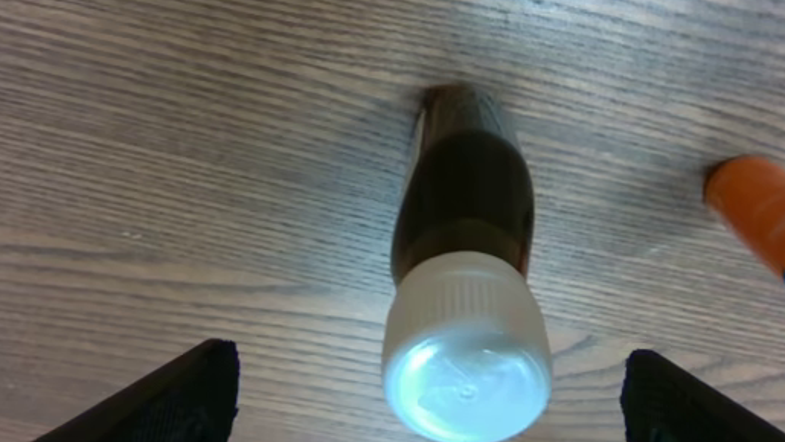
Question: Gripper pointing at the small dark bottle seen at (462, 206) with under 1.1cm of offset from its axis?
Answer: nope

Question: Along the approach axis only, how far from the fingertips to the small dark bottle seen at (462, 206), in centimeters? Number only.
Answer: 2

